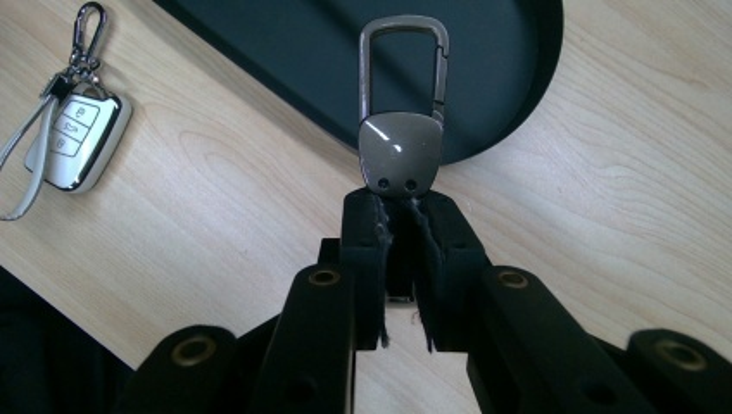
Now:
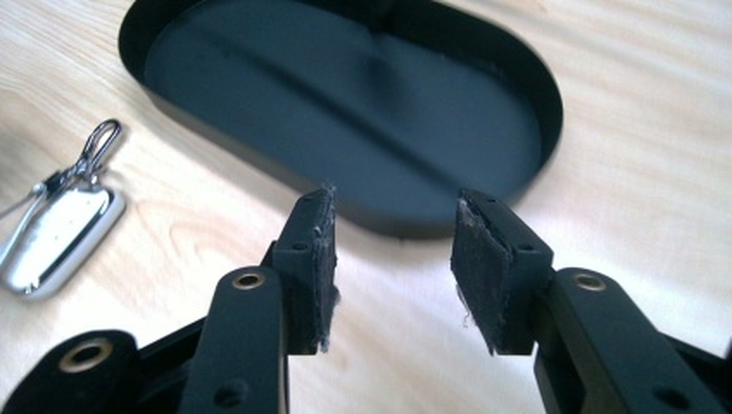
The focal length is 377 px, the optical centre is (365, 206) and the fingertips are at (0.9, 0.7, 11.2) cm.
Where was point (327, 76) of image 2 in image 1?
out of view
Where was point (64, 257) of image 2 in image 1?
[93, 160]
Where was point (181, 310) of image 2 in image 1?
[200, 208]
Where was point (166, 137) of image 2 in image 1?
[156, 28]
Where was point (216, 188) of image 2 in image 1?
[216, 96]
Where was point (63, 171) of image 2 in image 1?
[64, 72]
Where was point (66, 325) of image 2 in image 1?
[108, 213]
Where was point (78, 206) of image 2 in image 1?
[91, 112]
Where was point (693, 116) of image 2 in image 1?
[693, 55]
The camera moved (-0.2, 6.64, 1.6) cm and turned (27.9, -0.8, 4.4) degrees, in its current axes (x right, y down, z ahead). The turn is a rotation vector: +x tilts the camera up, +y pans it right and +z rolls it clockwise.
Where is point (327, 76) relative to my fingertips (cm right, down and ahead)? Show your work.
In image 1: out of view, so can't triangulate
Estimated depth ≈ 25.9 cm
Right of the camera = (x - centre x) · depth / focal length = (327 - 365) · 25.9 / 377 = -2.6 cm
Down from the camera = (y - centre y) · depth / focal length = (76 - 206) · 25.9 / 377 = -8.9 cm
Offset = (right, down, depth) - fingertips = (-2.6, -8.9, 25.9) - (0.9, 0.7, 11.2) = (-3.5, -9.6, 14.7) cm
If I closed now, would that point be between the fingertips? no
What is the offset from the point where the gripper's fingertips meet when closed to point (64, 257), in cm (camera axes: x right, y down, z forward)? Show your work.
In image 1: (93, 160)
Lens distortion: small
With the camera's turn undone = (93, 160) rotated by (-27.9, 0.8, -4.4) degrees = (85, 373)
Shift in y = 373 - 257 = 116 px
Pixels from centre = 373 - 206 = 167 px
Depth = (focal length · move down - pixels from centre · move ahead) / shift = (377 · 6.64 - 167 · 1.6) / 116 = (2503.28 - 267.2) / 116 = 2236.08 / 116 = 19.3 cm
Right of the camera ≈ -15.6 cm
Down from the camera ≈ 2.6 cm
Offset = (right, down, depth) - fingertips = (-15.6, 2.6, 19.3) - (0.9, 0.7, 11.2) = (-16.5, 1.9, 8.1) cm
If I closed now, would that point be between the fingertips? no
